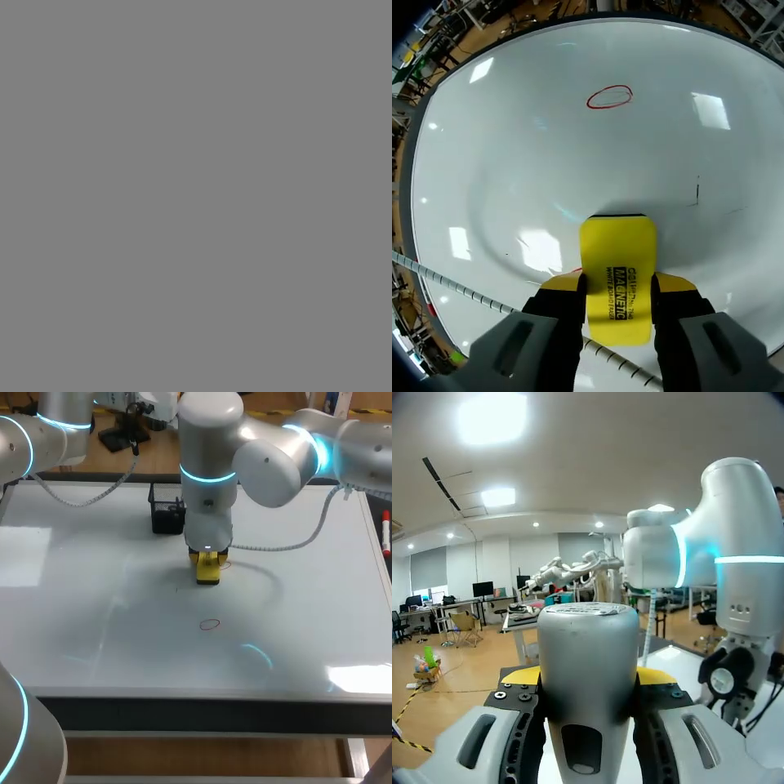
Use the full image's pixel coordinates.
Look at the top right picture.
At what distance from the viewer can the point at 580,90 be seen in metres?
0.14

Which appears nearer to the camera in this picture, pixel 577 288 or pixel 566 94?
pixel 577 288

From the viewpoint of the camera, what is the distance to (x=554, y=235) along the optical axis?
5.44 inches

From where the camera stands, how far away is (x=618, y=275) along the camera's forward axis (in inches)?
3.66

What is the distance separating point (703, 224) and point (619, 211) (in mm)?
72

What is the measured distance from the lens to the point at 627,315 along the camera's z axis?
3.52 inches

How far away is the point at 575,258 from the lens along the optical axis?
13.4cm

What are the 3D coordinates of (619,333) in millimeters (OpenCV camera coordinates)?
(17, 95, 90)

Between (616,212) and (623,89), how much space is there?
109mm

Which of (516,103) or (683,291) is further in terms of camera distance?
(516,103)

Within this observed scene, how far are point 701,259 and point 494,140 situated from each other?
0.23m

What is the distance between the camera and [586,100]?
0.451ft

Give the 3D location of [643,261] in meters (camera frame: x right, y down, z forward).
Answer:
(0.032, 0.039, 0.091)

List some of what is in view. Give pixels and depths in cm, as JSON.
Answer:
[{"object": "yellow rectangular eraser", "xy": [616, 265], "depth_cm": 9.4}]

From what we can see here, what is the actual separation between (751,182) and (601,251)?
0.15m

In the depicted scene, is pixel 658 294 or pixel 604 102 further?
pixel 604 102

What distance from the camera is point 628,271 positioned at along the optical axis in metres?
0.09

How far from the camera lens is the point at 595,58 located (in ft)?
0.45
